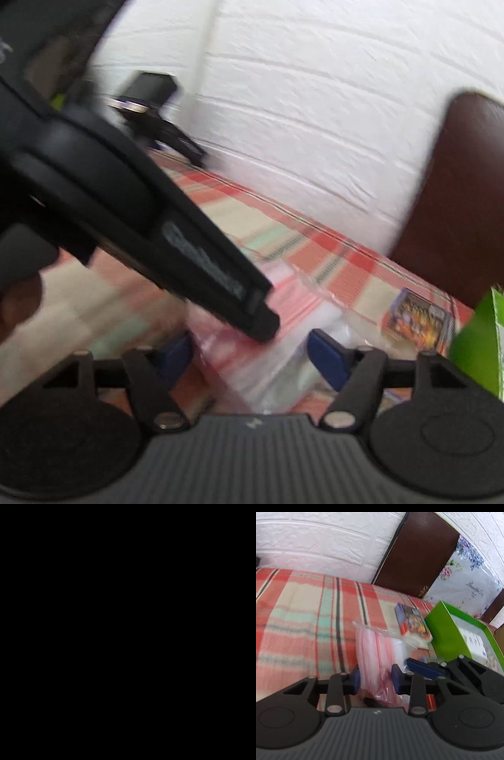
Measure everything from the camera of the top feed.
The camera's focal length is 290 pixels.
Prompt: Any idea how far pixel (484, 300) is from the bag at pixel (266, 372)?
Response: About 8.0 in.

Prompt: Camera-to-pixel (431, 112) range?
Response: About 10.5 in.

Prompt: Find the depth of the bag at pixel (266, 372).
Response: About 4.5 in.

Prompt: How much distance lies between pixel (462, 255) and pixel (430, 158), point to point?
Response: About 4.9 in.

